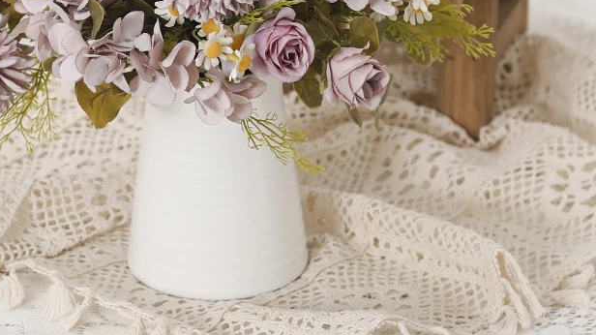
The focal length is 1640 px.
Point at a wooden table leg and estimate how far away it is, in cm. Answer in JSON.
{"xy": [482, 73], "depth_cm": 133.4}
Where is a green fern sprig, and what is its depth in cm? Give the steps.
Pixel: (278, 140)
Edges: (242, 119), (322, 169)
Apparent size = √((322 − 242)² + (169 − 119)²) = 94 px
Physical size ≈ 6.1 cm
Depth = focal length × physical size ÷ apparent size = 1640 × 6.1 ÷ 94 = 106.4 cm
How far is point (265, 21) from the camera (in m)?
0.983
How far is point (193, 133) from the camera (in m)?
1.073
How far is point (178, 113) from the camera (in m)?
1.074
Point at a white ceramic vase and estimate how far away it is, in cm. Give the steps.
Pixel: (214, 208)
Edges: (181, 96), (241, 297)
Apparent size = √((241 − 181)² + (297 − 96)²) = 210 px
Physical size ≈ 14.1 cm
Depth = focal length × physical size ÷ apparent size = 1640 × 14.1 ÷ 210 = 110.1 cm
